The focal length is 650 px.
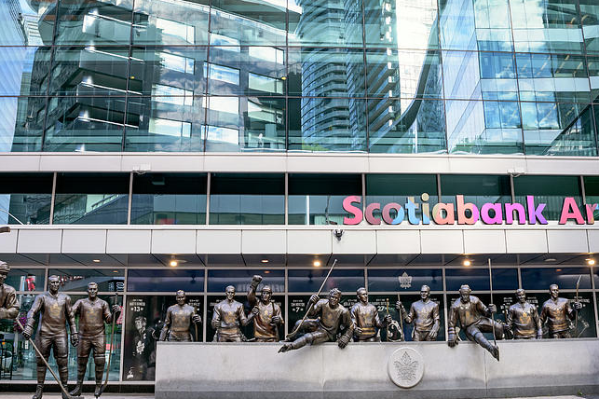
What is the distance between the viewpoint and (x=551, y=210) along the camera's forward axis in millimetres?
20856

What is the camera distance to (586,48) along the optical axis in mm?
22488

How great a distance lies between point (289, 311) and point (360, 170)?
16.8 feet

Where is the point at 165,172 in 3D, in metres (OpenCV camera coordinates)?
(-4.32, -0.86, 21.20)

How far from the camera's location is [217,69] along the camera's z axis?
71.9 ft

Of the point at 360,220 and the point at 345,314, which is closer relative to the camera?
the point at 345,314

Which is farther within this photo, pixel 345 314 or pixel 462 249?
pixel 462 249

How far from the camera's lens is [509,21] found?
22.5m

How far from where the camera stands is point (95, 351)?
1643 centimetres

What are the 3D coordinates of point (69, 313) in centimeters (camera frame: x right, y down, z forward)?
(-528, 262, 1525)

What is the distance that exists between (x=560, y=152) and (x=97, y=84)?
15.5 meters

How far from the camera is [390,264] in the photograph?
70.5 feet

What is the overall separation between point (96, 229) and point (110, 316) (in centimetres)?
409

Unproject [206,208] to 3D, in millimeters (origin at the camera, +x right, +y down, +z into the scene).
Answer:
(-2961, 279, 20908)

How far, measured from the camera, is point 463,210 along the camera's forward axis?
67.2 feet

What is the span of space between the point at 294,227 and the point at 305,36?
6.96m

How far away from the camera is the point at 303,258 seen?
20581 mm

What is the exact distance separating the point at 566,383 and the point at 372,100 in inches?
418

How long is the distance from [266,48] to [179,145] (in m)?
4.56

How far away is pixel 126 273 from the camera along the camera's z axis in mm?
21453
